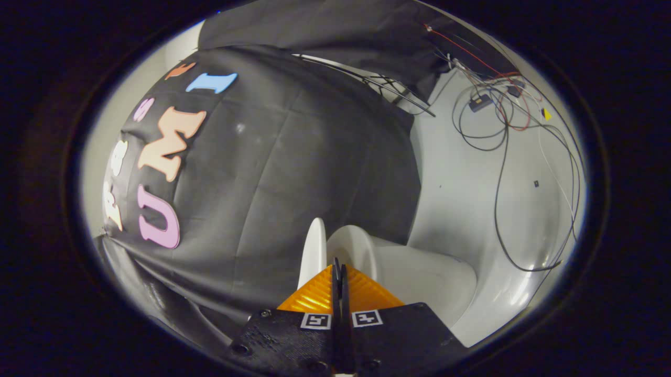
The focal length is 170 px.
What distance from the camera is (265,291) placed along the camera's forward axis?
52.6 centimetres

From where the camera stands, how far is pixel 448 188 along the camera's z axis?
46.3cm

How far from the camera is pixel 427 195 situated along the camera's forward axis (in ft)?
1.847

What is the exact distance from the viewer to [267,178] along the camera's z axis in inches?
20.26

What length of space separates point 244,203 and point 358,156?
0.444 meters

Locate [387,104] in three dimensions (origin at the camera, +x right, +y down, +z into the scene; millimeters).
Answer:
(226, -488, 688)

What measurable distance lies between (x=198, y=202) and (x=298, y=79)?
0.678 metres

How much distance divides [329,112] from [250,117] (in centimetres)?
30.0

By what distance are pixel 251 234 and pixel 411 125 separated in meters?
0.949

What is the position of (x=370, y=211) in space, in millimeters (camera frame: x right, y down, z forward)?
(110, 79, 608)

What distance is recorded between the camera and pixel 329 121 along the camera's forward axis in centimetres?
56.1

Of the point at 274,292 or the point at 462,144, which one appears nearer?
the point at 462,144

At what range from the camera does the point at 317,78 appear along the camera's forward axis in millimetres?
557

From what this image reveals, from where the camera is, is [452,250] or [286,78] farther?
[286,78]

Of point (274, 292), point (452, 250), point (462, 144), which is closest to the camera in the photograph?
point (452, 250)

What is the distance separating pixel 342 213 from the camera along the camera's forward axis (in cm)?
58.2

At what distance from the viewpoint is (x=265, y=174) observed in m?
0.513

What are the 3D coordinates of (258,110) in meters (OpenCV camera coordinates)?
(-0.305, -0.350, 0.500)

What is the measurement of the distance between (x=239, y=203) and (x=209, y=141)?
0.300 m

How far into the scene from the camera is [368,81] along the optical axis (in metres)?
0.669

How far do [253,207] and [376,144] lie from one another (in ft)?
1.685

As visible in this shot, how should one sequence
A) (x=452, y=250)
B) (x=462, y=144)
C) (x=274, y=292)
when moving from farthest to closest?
(x=274, y=292) > (x=462, y=144) > (x=452, y=250)

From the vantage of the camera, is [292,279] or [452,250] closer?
[452,250]
